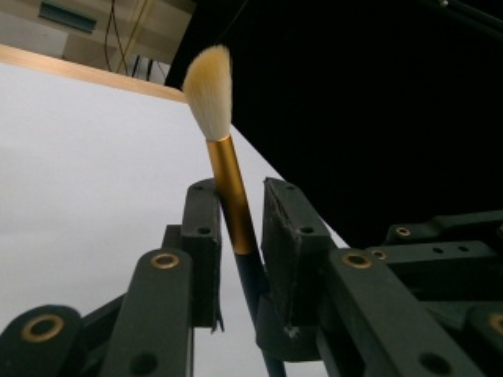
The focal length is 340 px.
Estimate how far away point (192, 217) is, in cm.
8.0
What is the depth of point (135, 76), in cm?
168.9
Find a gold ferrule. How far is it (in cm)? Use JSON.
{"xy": [230, 187], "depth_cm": 8.0}
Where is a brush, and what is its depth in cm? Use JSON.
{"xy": [206, 84], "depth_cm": 7.5}
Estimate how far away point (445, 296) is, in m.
0.125
